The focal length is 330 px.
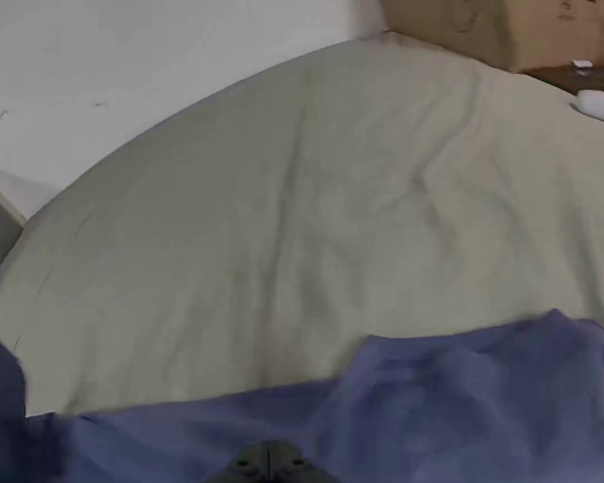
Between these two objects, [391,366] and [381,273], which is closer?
[391,366]

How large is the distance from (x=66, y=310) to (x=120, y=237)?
0.14m

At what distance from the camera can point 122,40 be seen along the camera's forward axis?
80.8cm

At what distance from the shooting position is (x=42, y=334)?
1.232 feet

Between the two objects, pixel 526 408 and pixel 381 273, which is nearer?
pixel 526 408

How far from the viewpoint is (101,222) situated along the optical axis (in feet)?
1.85

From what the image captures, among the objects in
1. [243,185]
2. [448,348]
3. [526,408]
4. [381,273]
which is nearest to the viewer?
[526,408]

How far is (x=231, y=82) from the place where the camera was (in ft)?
3.20

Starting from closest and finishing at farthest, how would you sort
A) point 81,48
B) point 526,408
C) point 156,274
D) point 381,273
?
1. point 526,408
2. point 381,273
3. point 156,274
4. point 81,48

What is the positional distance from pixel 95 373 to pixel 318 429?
9.91 inches

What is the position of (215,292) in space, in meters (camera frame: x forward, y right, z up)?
(0.303, -0.082, -0.047)

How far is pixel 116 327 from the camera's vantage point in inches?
12.58

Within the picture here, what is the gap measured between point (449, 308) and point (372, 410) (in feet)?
0.29

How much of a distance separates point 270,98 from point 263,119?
5.08 inches

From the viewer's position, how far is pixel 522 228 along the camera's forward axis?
240 mm

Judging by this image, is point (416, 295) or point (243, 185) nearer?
point (416, 295)

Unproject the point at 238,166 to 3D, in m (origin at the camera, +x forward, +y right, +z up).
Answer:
(0.482, -0.091, 0.114)

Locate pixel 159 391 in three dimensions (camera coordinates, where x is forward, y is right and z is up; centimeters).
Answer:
(23.9, -12.0, -12.3)

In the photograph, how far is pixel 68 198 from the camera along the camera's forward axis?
2.846 feet

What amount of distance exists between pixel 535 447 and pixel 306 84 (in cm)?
71.8

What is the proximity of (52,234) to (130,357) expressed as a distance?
0.64 metres

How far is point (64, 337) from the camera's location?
0.34m

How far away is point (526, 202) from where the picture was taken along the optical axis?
0.849 feet
